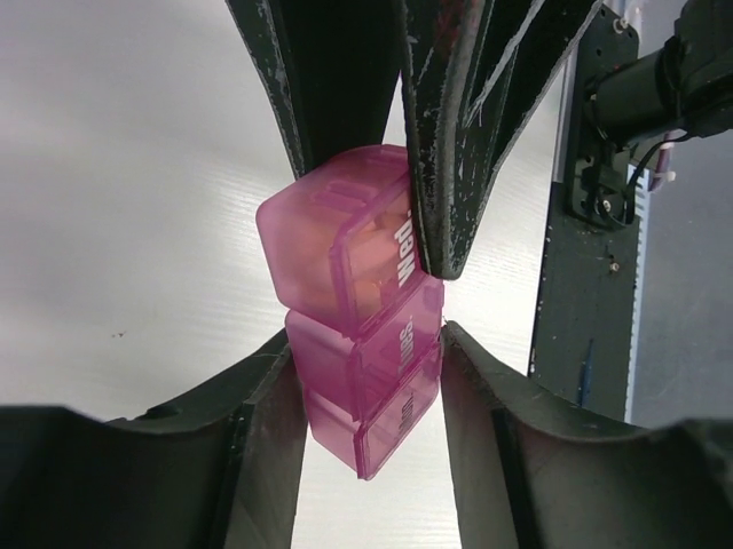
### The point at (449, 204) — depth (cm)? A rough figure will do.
9 centimeters from the camera.

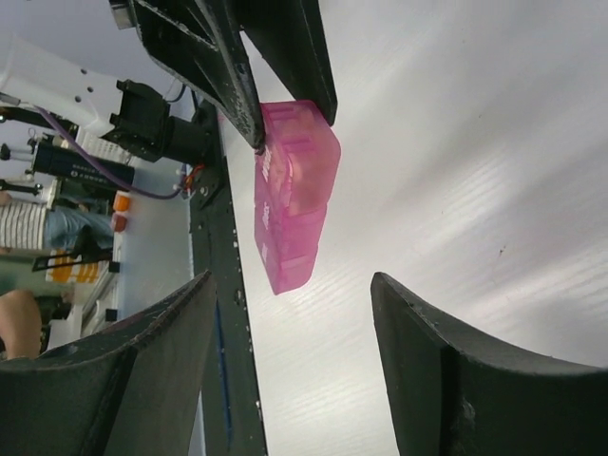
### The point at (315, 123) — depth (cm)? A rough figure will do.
13 centimeters from the camera.

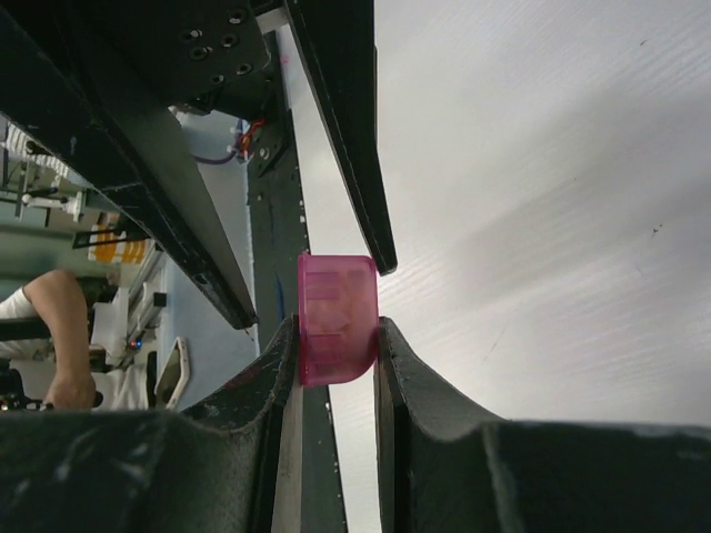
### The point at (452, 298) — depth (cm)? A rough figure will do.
27 centimeters from the camera.

